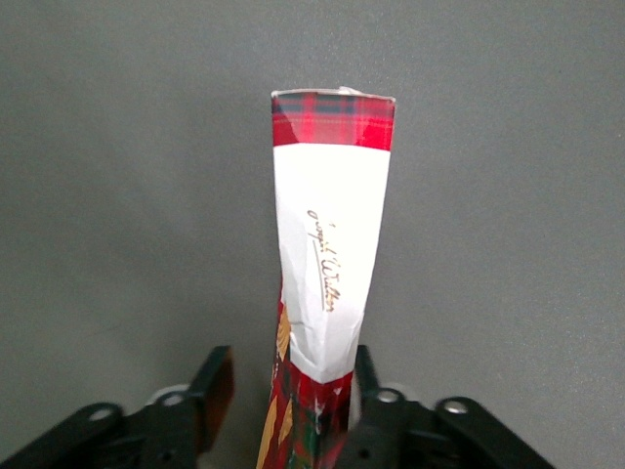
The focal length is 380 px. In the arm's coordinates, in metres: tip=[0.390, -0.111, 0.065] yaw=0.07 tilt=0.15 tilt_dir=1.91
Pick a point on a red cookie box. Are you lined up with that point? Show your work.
Red cookie box: pixel (331, 243)
Going straight down, the gripper lands at: (287, 360)
Offset right in the image: about 0.019 m
Offset up in the image: about 0.053 m
Image right, in the arm's axes = (cos(yaw), sin(yaw)) = (cos(0.07), sin(0.07)) = (0.998, 0.070)
Image up, in the arm's axes = (-sin(yaw), cos(yaw)) = (-0.070, 0.998)
Move = offset right * image right + offset up * image up = 0.019 * (0.998, 0.070) + 0.053 * (-0.070, 0.998) = (0.015, 0.054) m
Goal = tip + move = (0.390, -0.111) + (0.015, 0.054) = (0.405, -0.057) m
Distance to move = sqrt(0.015^2 + 0.054^2) = 0.056 m
Lined up (within 0.02 m)? 0.056 >= 0.02, so no
